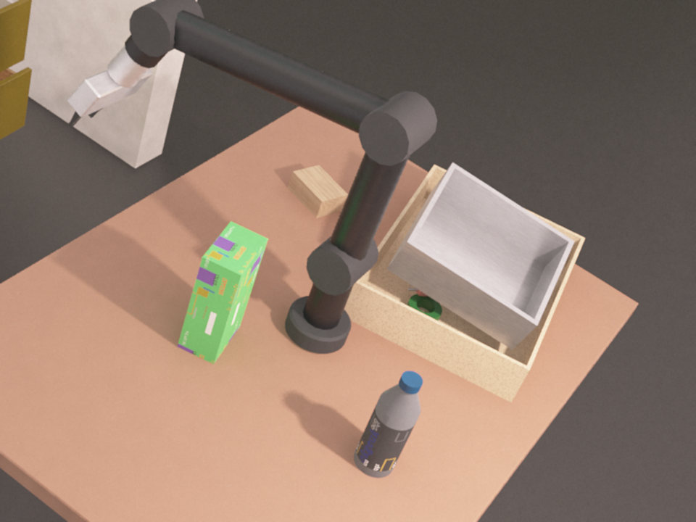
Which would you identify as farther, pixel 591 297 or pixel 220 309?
pixel 591 297

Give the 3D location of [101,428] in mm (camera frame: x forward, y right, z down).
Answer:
(1555, -328, 222)

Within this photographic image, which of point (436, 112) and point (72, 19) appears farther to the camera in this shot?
point (436, 112)

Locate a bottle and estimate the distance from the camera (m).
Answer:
[389,427], 1.562 m

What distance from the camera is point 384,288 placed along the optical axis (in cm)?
193.3

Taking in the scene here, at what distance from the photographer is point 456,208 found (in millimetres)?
1966

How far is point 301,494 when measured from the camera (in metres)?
1.568

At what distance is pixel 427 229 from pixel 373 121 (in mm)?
426

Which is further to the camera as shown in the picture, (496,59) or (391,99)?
(496,59)

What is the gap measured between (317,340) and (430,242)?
0.921 feet

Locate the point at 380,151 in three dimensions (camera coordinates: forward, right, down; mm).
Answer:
(1543, 44, -145)

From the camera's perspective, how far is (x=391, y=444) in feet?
5.191

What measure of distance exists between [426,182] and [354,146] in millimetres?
212

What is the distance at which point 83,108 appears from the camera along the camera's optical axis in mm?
1762

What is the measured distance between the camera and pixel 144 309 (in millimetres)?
1743

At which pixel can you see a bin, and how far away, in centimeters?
[483, 254], 193.7 centimeters

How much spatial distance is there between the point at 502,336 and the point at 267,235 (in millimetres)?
425

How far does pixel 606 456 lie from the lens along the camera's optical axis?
2.836 m

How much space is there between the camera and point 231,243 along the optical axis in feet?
5.346
